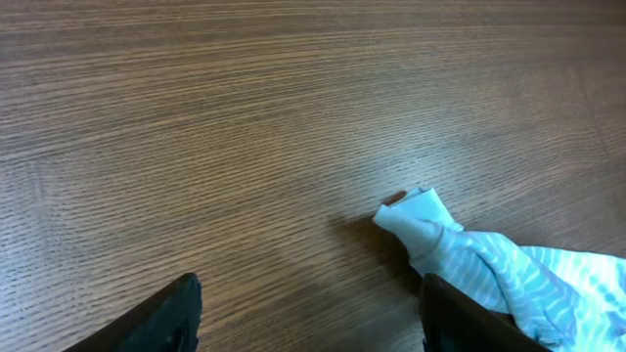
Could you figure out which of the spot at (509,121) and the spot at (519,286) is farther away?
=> The spot at (509,121) is the farther one.
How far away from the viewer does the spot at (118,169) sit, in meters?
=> Around 0.156 m.
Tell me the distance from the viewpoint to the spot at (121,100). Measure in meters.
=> The spot at (121,100) sits about 0.163 m away.
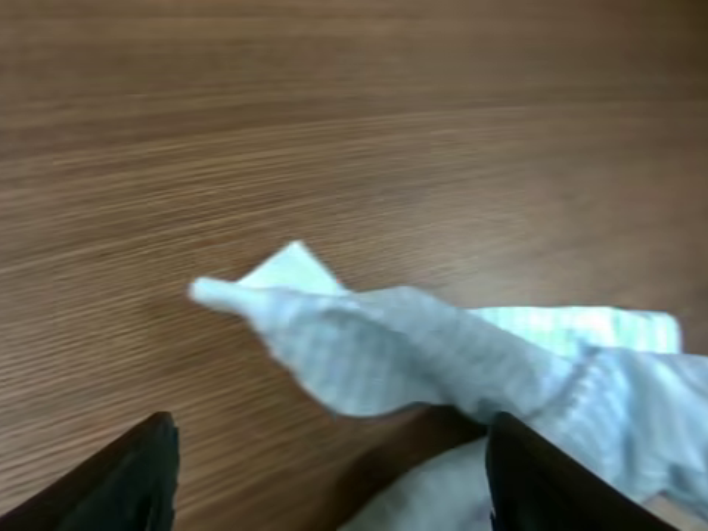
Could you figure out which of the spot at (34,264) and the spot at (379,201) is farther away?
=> The spot at (379,201) is the farther one.
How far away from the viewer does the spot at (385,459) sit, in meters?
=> Around 0.212 m.
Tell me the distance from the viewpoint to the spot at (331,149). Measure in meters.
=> The spot at (331,149) sits about 0.249 m away.
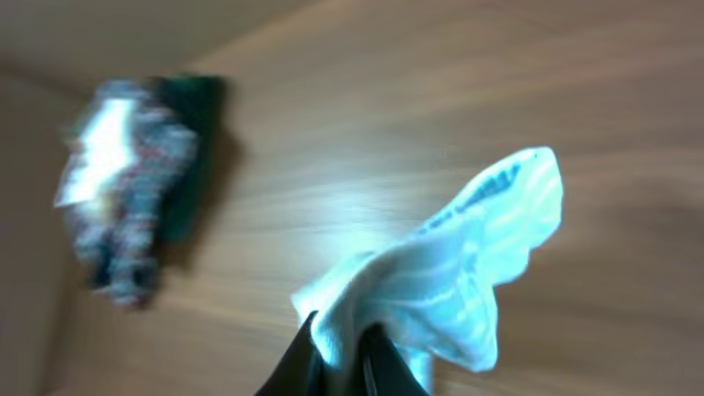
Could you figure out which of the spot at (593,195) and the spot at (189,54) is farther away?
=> The spot at (189,54) is the farther one.
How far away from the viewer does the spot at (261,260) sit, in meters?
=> Around 0.390 m.
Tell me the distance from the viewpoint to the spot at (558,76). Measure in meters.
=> The spot at (558,76) sits about 0.254 m away.
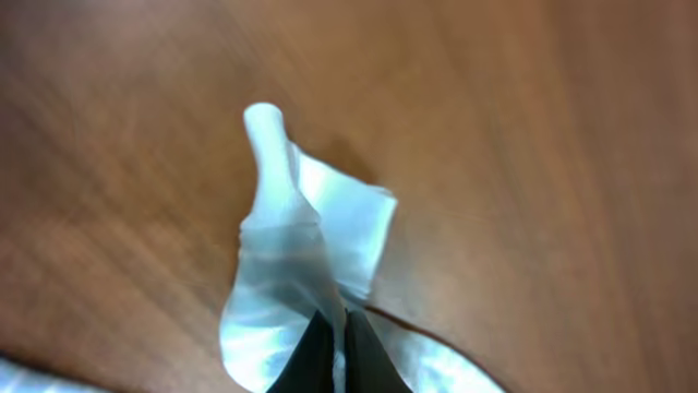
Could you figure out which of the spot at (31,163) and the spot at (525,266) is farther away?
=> The spot at (525,266) is the farther one.
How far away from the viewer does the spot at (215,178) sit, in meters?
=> Around 0.111 m.
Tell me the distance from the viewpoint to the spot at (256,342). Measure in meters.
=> The spot at (256,342) sits about 0.125 m away.
